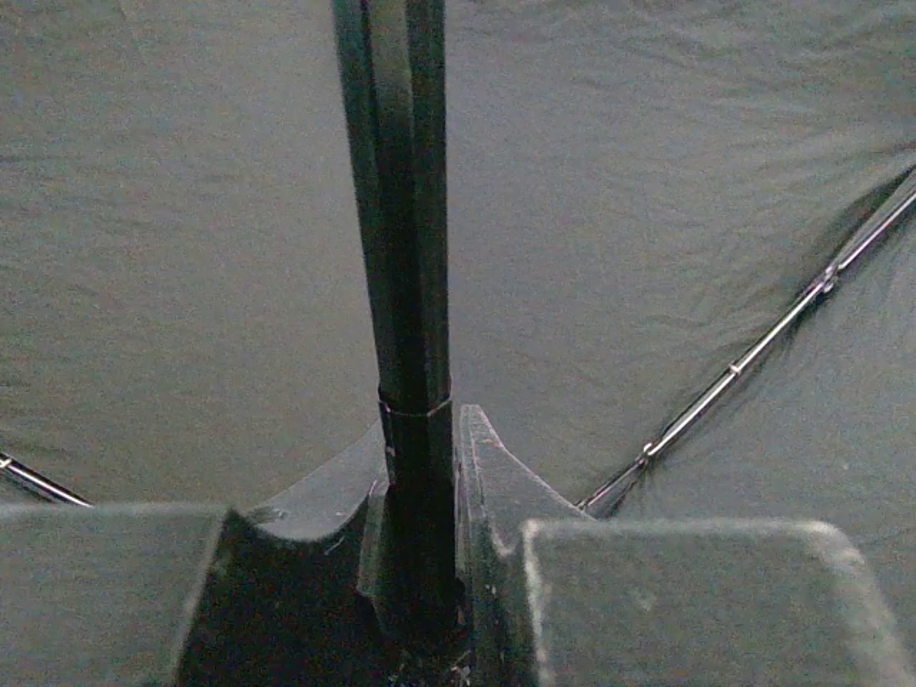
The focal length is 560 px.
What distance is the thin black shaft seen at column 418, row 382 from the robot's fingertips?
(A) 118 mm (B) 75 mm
(B)
